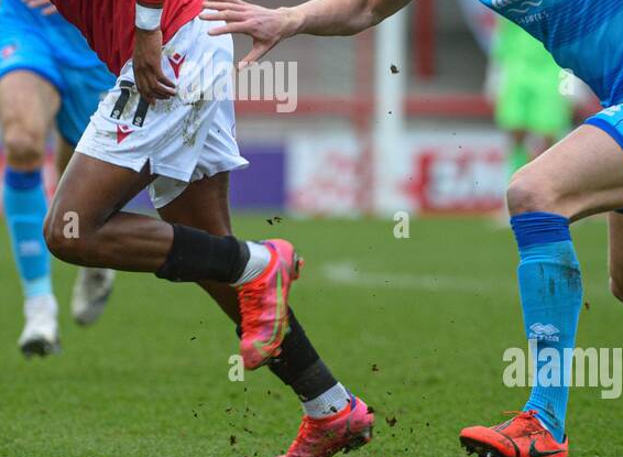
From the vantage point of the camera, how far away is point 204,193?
414 inches

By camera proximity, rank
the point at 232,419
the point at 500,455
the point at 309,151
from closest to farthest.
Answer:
the point at 500,455 → the point at 232,419 → the point at 309,151

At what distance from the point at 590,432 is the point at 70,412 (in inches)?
75.4

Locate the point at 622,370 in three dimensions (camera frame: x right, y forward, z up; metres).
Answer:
(1.29, 14.20, -0.59)

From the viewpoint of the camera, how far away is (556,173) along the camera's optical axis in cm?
911

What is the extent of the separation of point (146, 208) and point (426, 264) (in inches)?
318

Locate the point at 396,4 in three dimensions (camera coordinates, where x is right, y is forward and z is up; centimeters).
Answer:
(26, 1035, 68)

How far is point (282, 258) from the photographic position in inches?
389

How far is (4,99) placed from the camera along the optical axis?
567 inches

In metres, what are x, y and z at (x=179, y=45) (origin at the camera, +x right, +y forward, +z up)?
(-0.40, 10.23, 0.55)

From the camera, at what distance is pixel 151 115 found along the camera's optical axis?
9.94m

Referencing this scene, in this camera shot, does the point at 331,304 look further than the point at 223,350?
Yes

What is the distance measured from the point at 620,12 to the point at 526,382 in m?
3.95

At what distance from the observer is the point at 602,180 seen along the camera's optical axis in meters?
9.11

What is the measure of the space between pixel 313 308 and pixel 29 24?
4061 millimetres

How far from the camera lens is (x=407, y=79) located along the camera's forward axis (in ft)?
137

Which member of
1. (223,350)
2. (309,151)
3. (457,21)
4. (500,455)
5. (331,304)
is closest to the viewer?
(500,455)

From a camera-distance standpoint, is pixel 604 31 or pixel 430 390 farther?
pixel 430 390

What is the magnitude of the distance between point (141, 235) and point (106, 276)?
19.3ft

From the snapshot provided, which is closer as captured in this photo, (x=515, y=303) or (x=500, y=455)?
(x=500, y=455)

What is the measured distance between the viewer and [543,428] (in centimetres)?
901

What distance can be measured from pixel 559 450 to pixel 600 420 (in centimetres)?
268

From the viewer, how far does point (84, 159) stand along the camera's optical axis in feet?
32.8
